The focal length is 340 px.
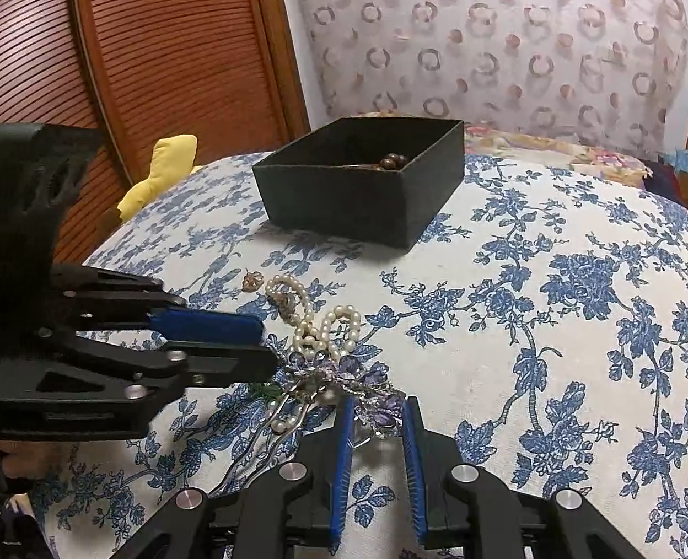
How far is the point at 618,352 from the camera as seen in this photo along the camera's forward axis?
12.8 cm

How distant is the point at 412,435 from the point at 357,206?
6.23 inches

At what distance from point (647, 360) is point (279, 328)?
0.673 ft

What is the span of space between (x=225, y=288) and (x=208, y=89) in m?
1.05

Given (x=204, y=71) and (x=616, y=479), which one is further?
(x=204, y=71)

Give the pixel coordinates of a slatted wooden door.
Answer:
[160, 51]

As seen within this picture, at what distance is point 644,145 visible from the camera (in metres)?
1.26

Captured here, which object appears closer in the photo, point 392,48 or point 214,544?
point 214,544

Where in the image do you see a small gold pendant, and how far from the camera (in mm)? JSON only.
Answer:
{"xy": [252, 281], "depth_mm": 221}

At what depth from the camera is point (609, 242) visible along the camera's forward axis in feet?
0.63

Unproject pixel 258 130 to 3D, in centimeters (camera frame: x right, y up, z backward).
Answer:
(-34.3, 58.9, -121.7)

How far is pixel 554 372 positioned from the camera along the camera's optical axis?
13.2 cm

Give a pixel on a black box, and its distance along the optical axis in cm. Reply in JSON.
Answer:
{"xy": [347, 211], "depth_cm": 22.7}

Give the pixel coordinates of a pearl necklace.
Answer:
(320,327)

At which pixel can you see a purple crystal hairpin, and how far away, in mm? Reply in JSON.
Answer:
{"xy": [369, 387], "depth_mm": 135}

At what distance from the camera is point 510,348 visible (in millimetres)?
148

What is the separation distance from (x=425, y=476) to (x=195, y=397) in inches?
5.40

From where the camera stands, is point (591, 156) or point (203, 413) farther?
point (591, 156)

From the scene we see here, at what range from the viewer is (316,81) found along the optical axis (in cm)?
208.1

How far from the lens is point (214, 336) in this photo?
0.520 ft

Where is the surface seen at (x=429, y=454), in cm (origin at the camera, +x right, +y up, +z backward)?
(2.3, -4.7, -8.1)

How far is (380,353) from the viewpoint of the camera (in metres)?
0.16

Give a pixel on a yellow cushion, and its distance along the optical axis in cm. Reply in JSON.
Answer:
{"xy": [165, 172], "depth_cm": 63.6}
